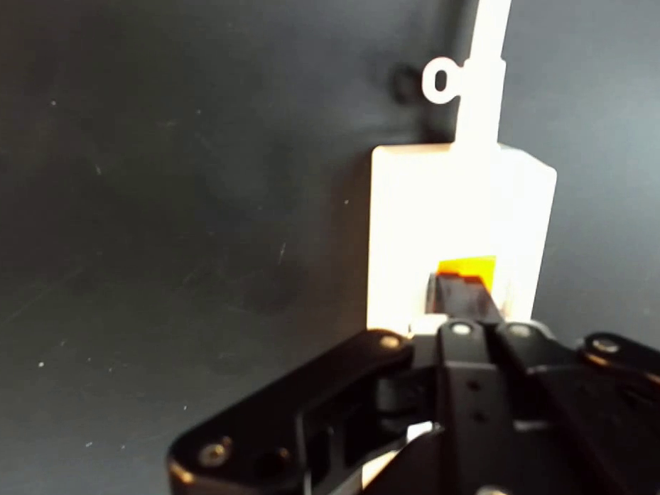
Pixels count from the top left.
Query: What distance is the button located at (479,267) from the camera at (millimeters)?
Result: roughly 172 millimeters
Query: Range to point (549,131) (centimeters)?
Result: roughly 19.3 centimeters
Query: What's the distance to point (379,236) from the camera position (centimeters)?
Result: roughly 18.1 centimeters
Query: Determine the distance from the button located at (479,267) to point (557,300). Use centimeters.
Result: roughly 8.0 centimeters
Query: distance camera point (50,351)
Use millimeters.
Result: roughly 188 millimeters
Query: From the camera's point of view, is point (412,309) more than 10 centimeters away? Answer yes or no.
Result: yes
